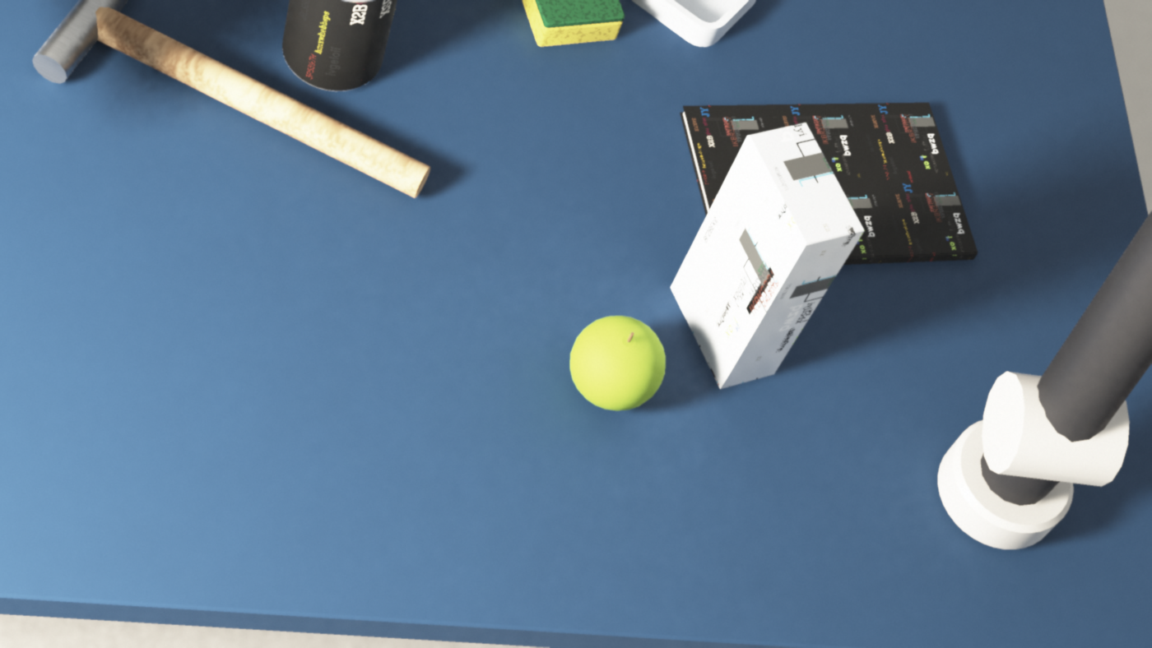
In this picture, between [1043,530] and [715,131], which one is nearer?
[1043,530]

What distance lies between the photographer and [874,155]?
1.56 m

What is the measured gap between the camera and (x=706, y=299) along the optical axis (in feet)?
4.64

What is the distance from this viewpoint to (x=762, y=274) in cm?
133.3

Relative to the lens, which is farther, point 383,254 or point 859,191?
point 859,191

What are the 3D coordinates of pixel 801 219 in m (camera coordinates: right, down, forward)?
(0.141, -0.065, 1.282)

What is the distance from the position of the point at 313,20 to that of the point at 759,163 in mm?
340

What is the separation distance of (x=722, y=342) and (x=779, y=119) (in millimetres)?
230

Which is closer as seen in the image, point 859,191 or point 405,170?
point 405,170

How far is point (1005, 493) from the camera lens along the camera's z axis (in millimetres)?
1388

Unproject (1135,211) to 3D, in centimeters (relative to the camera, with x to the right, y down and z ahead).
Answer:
(43.8, -8.8, 160.3)

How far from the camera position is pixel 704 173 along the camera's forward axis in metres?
1.51

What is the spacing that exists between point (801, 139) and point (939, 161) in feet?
0.94

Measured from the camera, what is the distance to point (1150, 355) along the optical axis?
1257 millimetres

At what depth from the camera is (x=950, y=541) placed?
4.621 ft

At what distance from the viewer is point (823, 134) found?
155.8cm

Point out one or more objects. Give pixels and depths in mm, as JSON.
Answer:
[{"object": "hammer", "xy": [221, 88], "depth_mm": 1438}]

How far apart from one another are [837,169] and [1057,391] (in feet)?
1.01
